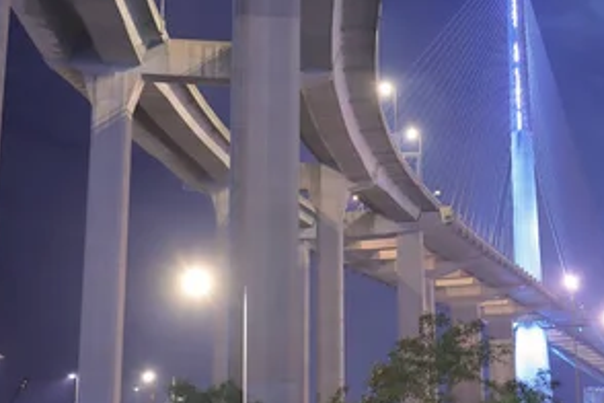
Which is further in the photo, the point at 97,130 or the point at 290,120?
the point at 97,130

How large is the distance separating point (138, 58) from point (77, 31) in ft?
12.3

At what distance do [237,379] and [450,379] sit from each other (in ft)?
37.8

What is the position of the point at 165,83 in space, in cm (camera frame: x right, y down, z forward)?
(-833, -726, 6829)

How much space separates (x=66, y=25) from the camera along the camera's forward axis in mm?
62872

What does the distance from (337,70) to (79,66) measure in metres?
15.0

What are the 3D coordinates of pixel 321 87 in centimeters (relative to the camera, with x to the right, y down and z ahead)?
(117, -672, 6473)

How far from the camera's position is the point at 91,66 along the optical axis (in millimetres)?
64450

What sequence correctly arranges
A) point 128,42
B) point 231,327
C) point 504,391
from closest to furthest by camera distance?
point 504,391, point 231,327, point 128,42

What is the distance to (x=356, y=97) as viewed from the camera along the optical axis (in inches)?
2814

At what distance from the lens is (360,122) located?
7504cm

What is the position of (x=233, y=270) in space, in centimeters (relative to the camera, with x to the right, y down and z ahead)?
(-272, 275, 4447)

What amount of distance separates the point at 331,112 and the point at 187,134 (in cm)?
1277

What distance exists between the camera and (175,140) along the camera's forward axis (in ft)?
261

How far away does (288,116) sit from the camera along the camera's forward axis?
45271 mm

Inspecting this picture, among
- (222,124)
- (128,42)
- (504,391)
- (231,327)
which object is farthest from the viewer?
(222,124)

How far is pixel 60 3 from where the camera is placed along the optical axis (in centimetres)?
5978

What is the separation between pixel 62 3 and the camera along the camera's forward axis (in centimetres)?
5971

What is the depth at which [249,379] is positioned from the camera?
4406 centimetres

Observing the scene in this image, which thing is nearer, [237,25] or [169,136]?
[237,25]

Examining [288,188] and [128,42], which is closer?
[288,188]

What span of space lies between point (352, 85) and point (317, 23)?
9814mm

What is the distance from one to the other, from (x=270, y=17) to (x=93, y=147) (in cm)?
2310
